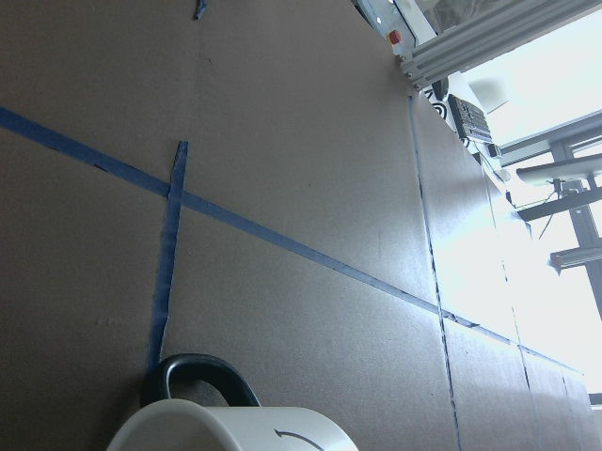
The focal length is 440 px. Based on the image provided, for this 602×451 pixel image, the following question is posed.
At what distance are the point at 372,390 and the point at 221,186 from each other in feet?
0.70

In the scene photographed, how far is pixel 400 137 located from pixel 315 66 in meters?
0.18

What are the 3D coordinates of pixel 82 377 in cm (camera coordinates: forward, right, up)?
(19.9, -10.0, -6.8)

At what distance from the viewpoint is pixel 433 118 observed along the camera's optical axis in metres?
0.70

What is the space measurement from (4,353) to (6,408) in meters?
0.02

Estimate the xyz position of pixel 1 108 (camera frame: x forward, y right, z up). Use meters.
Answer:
(0.204, -0.141, 0.056)

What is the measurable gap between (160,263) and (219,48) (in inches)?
7.32

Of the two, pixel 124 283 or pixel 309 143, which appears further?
pixel 309 143

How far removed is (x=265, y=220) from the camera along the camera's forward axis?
0.33 meters

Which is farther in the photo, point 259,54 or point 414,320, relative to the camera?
point 414,320

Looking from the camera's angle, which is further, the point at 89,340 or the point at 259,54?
the point at 259,54

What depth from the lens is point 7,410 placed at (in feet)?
0.57

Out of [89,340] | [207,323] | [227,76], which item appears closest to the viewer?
[89,340]

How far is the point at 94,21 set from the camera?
258 millimetres

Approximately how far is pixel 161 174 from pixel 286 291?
12.2cm

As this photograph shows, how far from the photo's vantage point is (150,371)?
0.736ft

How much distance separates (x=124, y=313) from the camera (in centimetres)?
22.3

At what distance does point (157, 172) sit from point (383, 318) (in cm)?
25.3

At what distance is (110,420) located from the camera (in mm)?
203

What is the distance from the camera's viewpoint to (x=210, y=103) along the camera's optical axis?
315 mm

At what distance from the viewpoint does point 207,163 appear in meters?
0.30

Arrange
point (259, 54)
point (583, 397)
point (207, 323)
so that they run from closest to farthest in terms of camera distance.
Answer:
point (207, 323) → point (259, 54) → point (583, 397)

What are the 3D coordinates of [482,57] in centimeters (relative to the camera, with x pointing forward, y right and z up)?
(63.8, 26.5, 24.9)
